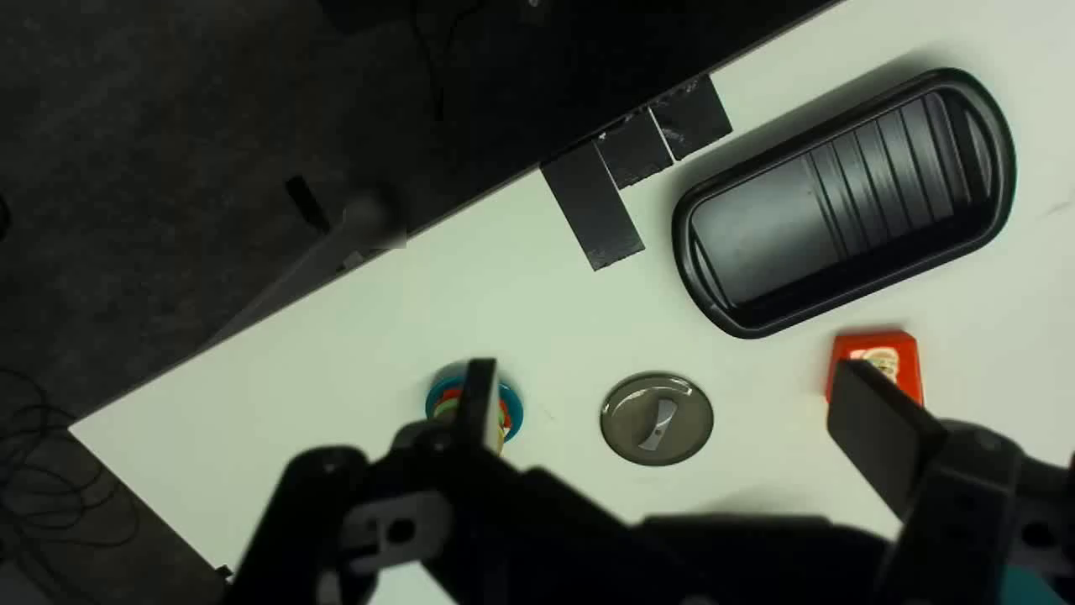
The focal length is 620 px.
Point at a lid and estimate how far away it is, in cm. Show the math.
Location: (655, 410)
Edge pixels: (600, 419), (712, 419)
Size in pixels = 712 − 600 = 112 px
Real size ≈ 11.2 cm
Distance from the camera = focal length × real size / size in pixels = 620 × 11.2 / 112 = 62.0 cm
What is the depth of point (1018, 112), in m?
0.472
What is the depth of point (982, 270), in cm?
53.0
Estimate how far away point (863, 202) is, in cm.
50.7
